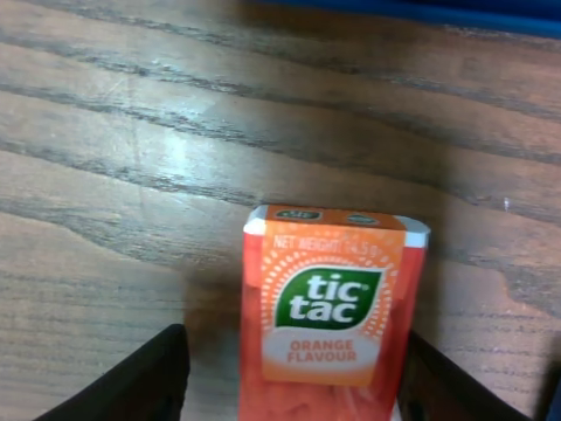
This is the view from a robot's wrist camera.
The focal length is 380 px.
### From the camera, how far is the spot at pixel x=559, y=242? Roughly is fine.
around 0.09 meters

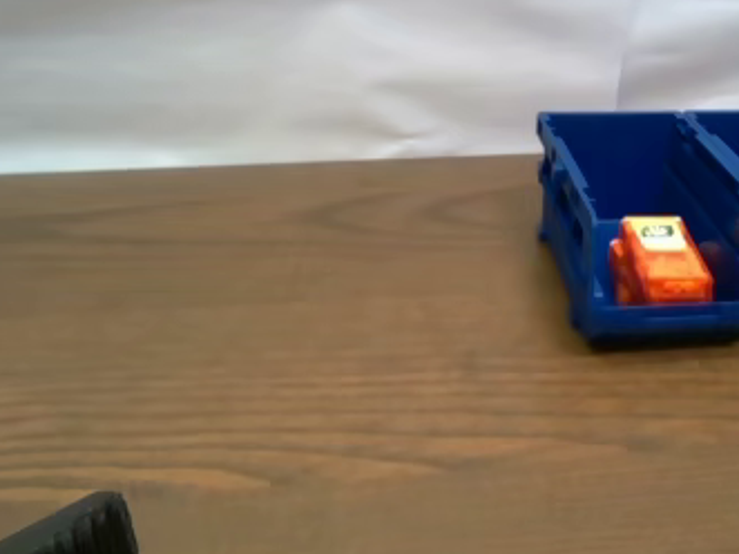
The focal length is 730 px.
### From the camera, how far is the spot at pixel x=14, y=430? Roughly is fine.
around 0.37 meters

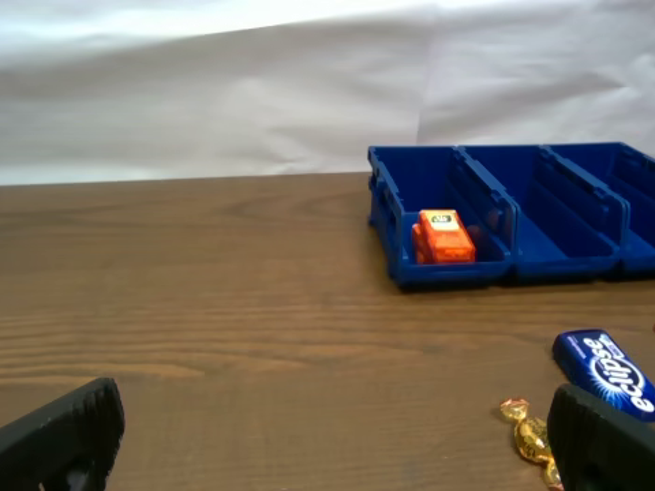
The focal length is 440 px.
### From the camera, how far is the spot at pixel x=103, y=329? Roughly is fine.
around 0.35 meters

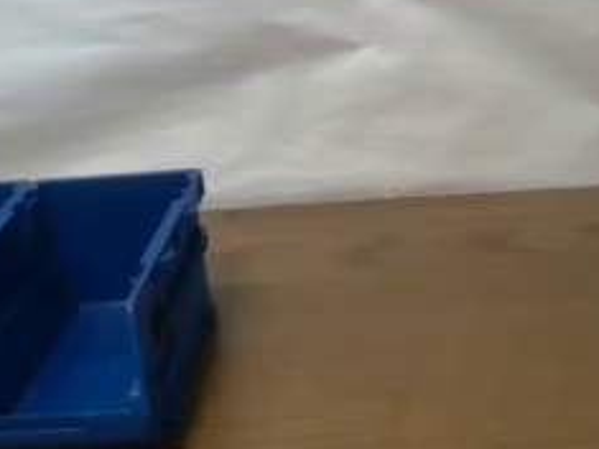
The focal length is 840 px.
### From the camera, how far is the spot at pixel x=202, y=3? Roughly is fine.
around 0.57 meters

